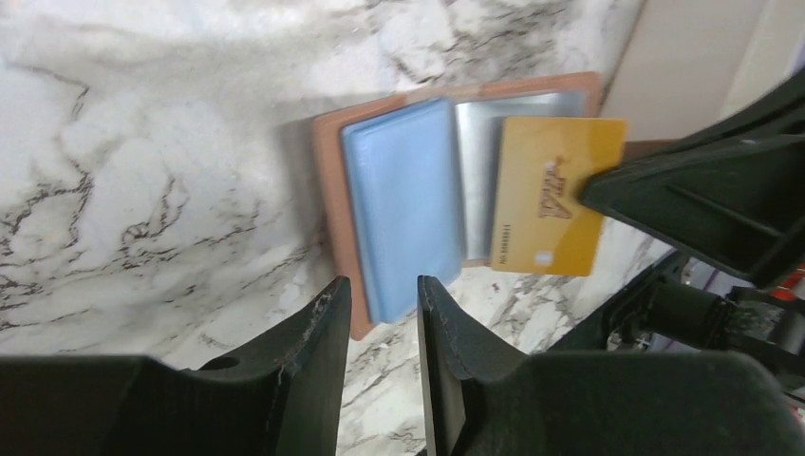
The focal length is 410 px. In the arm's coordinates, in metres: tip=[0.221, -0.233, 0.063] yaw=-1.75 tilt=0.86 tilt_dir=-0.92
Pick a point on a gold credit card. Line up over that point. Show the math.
Gold credit card: at (550, 195)
Where the gripper would land: (319, 249)
Offset right in the picture ~ 0.096 m
Offset up in the picture ~ 0.021 m
Picture right, in the arm's axes = (cos(yaw), sin(yaw)) = (cos(-1.75), sin(-1.75)) = (-0.178, -0.984)
Picture up, in the arm's axes = (-sin(yaw), cos(yaw)) = (0.984, -0.178)
Move = offset right * picture right + offset up * picture up = 0.096 * (-0.178, -0.984) + 0.021 * (0.984, -0.178) = (0.004, -0.098) m
Target = tip + move = (0.221, -0.233) + (0.004, -0.098) = (0.225, -0.331) m
Distance to move = sqrt(0.004**2 + (-0.098)**2) = 0.098 m
Lined up to begin with (within 0.02 m)? 0.098 >= 0.02, so no
